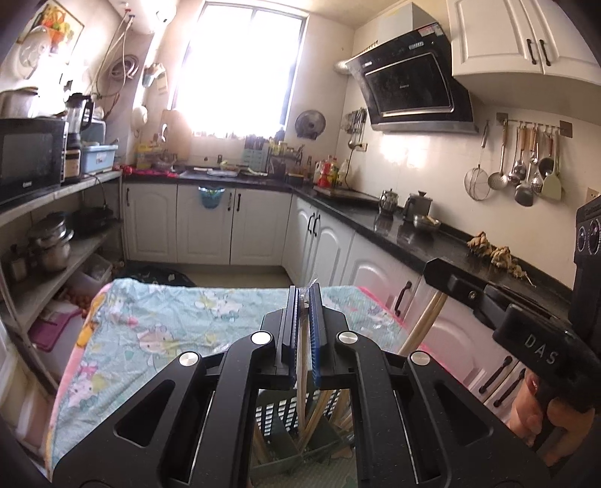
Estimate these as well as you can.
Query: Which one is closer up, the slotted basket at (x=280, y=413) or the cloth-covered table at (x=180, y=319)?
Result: slotted basket
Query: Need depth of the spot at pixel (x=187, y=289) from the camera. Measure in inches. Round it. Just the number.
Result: 22
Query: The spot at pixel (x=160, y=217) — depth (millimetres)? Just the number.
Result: 1386
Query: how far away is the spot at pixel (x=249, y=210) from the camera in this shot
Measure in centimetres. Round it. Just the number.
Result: 159
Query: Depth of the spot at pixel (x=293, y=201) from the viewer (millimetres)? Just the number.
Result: 1635
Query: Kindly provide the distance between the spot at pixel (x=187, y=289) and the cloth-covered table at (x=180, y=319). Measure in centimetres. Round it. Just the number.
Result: 12
